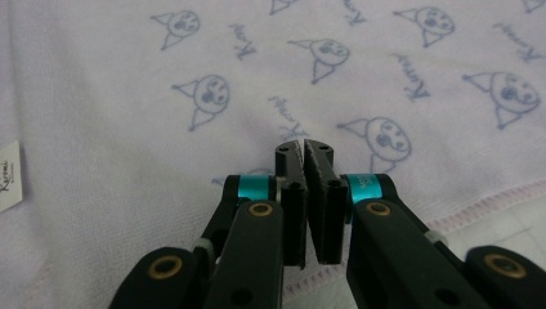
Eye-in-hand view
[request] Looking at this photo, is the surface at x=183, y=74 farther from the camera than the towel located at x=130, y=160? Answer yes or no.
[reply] yes
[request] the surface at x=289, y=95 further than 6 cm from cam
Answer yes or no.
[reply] yes
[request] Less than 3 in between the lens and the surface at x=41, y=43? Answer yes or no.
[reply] no
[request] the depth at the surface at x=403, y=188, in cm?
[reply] About 12 cm.
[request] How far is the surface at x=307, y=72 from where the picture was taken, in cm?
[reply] 14 cm or so.
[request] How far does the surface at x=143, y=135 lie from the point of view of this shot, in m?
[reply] Estimated at 0.13 m.
